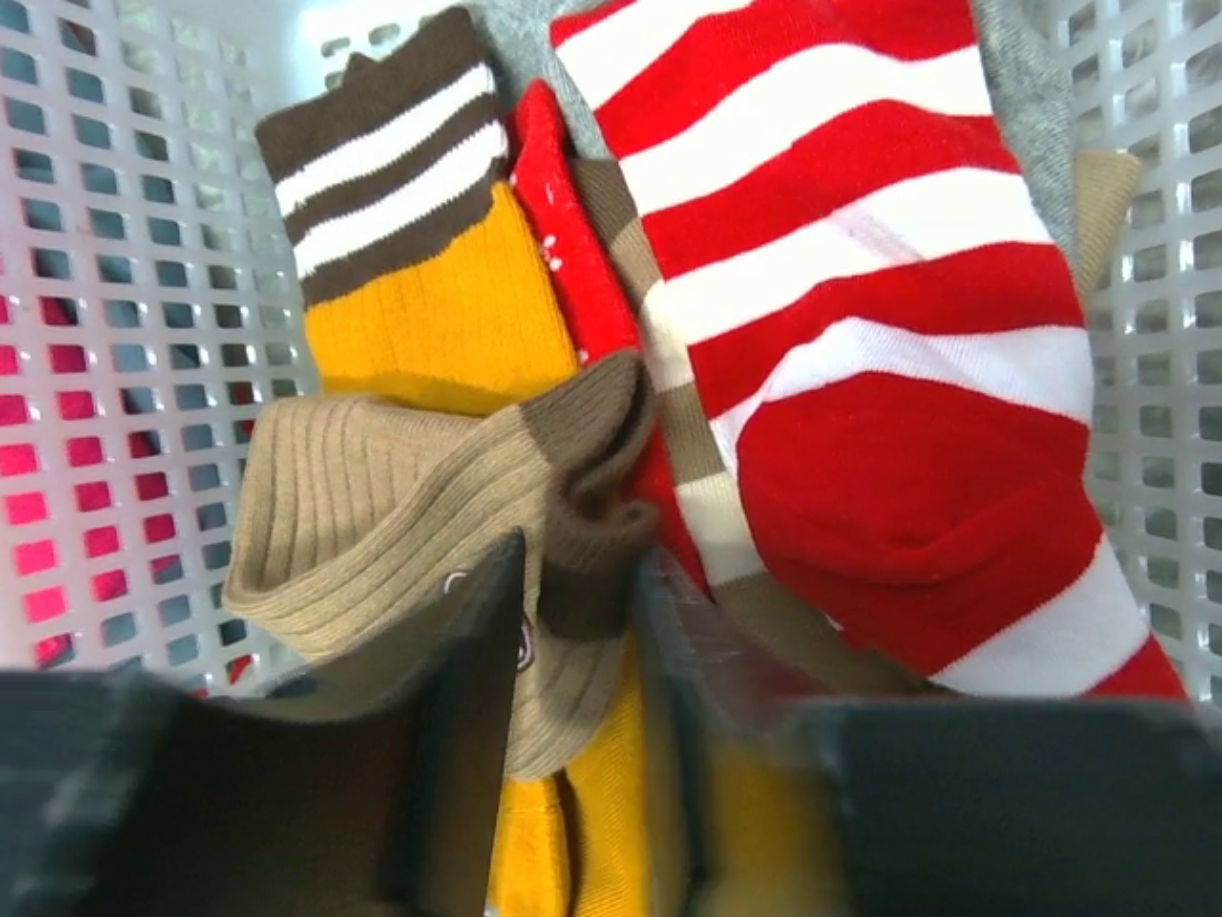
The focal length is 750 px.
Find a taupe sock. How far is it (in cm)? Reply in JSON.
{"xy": [375, 501], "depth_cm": 17.1}
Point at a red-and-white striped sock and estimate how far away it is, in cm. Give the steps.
Pixel: (867, 300)
Opposite edges: (708, 414), (1071, 288)
Apparent span = sqrt((1071 - 708)^2 + (414 - 288)^2) = 384 px
Actual span: about 6.4 cm
Depth = focal length * actual span / apparent span = 750 * 6.4 / 384 = 12.5 cm
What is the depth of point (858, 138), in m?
0.130
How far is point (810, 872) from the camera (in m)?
0.033
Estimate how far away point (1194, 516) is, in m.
0.140
